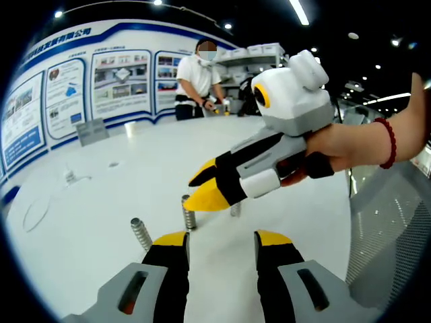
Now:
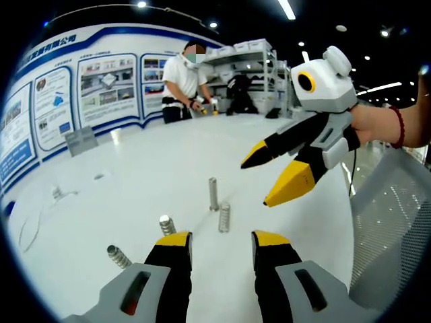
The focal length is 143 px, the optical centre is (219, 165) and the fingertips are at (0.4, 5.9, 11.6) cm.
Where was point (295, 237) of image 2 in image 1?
[296, 236]
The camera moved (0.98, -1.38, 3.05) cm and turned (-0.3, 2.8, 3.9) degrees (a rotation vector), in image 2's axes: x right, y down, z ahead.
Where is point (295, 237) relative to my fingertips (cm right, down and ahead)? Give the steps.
Match in image 1: (296, 236)
Lens distortion: too large to triangulate
Depth by eye ~ 16.4 cm
Right of the camera ~ 10.8 cm
Down from the camera ~ 10.3 cm
Offset = (right, down, depth) - fingertips = (10.8, 10.3, 16.4) - (0.4, 5.9, 11.6) = (10.4, 4.4, 4.8) cm
Is that point where the fingertips would close? no
